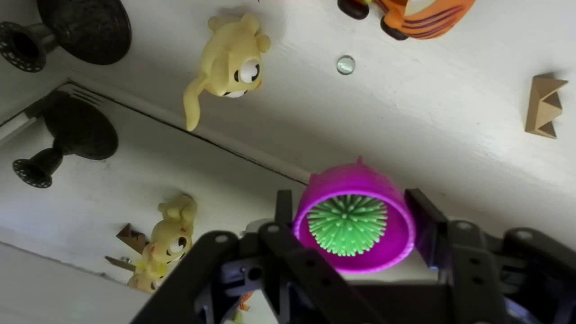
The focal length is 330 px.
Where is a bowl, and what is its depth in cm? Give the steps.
Position in the image: (353, 179)
Opposite edges: (308, 182), (404, 258)
Apparent size = sqrt((404 - 308)^2 + (258 - 182)^2) = 122 px
Physical size ≈ 5.8 cm
Distance from the camera = focal length * physical size / apparent size = 330 * 5.8 / 122 = 15.7 cm
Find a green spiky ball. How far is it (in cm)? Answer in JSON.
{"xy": [347, 225], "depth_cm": 16.3}
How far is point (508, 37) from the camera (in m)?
0.300
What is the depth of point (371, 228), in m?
0.163
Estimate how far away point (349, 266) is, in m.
0.171
